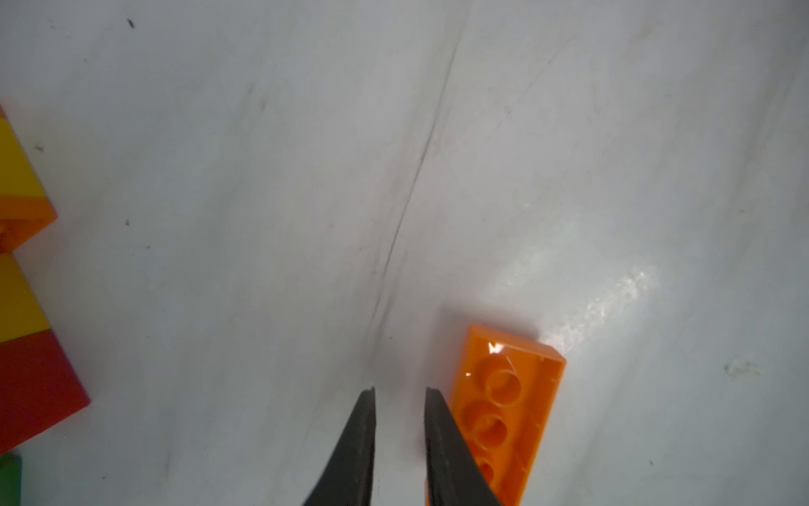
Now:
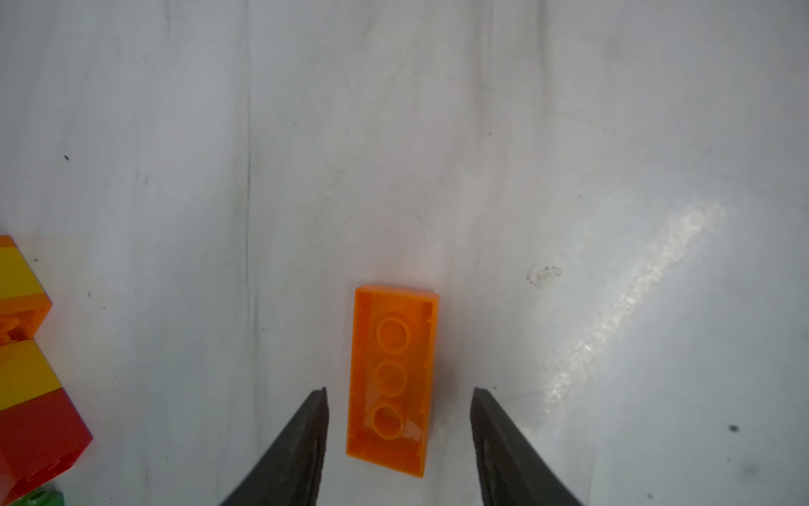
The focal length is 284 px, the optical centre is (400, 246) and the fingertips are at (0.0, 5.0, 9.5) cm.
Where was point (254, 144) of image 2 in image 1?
[444, 116]
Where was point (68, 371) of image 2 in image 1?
[63, 310]
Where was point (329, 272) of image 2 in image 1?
[498, 296]
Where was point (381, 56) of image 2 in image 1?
[647, 76]
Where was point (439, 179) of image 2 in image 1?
[667, 239]
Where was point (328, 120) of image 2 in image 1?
[555, 126]
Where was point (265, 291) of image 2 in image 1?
[405, 293]
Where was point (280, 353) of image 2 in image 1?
[404, 369]
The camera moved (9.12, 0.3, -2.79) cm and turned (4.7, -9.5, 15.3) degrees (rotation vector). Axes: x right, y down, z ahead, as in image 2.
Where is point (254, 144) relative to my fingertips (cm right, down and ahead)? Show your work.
In image 1: (444, 116)
Lens distortion: small
Corrected for the turn = (444, 116) rotated by (-4.7, 9.5, -15.3) degrees = (458, 127)
Parallax in x = 458 - 254 = 204 px
Pixels from centre = 458 - 400 = 58 px
Depth = (focal length * move right - pixels from centre * move ahead) / parallax = (284 * 9.12 - 58 * (-2.79)) / 204 = (2590.08 - (-161.82)) / 204 = 2751.9 / 204 = 13.5 cm
Right of the camera ≈ -6.9 cm
Down from the camera ≈ -4.5 cm
From the fingertips = (right, down, depth) - fingertips = (-6.9, -4.5, 13.5) - (0.0, 5.0, 9.5) = (-6.9, -9.5, 4.0) cm
Between the fingers? no
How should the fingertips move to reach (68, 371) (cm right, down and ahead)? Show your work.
In image 1: (63, 310)
Lens distortion: small
Corrected for the turn = (63, 310) rotated by (-4.7, 9.5, -15.3) degrees = (177, 394)
Parallax in x = 177 - 68 = 109 px
Pixels from centre = 177 - 400 = -223 px
Depth = (focal length * move right - pixels from centre * move ahead) / parallax = (284 * 9.12 - (-223) * (-2.79)) / 109 = (2590.08 - 622.17) / 109 = 1967.91 / 109 = 18.1 cm
Right of the camera ≈ -21.3 cm
Down from the camera ≈ 7.5 cm
From the fingertips = (right, down, depth) - fingertips = (-21.3, 7.5, 18.1) - (0.0, 5.0, 9.5) = (-21.3, 2.5, 8.6) cm
Between the fingers? no
